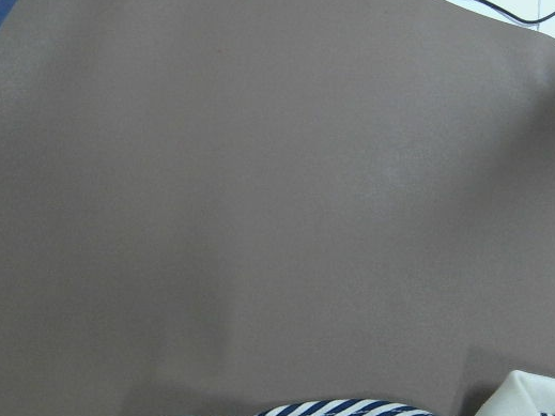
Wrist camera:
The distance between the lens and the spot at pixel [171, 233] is twenty-five centimetres.
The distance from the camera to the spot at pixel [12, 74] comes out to twenty-six centimetres.
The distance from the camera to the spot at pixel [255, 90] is thirty centimetres.
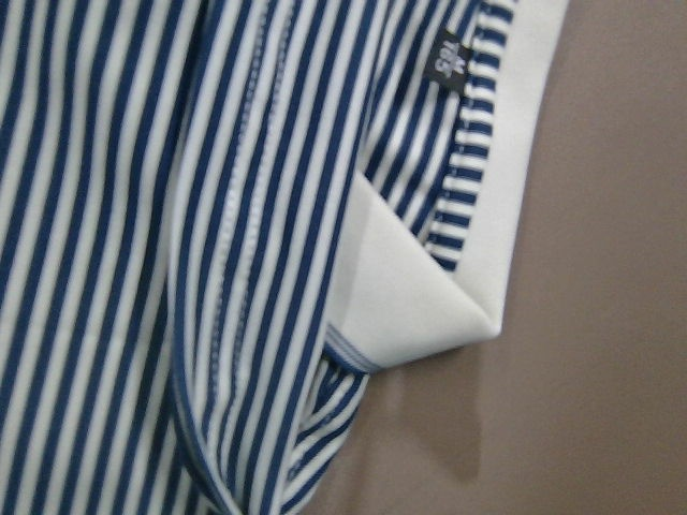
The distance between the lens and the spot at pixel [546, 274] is seventeen centimetres.
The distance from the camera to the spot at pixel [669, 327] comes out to nineteen centimetres.
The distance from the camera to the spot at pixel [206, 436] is thirteen centimetres.
